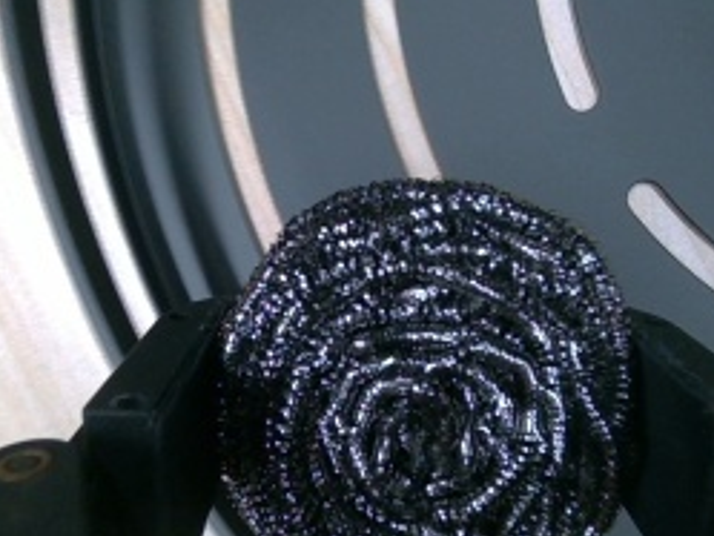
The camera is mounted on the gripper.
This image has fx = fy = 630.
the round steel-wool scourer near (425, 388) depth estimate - 6 cm
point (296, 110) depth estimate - 15 cm
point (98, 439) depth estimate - 6 cm
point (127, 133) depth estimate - 16 cm
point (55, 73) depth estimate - 16 cm
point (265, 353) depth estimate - 7 cm
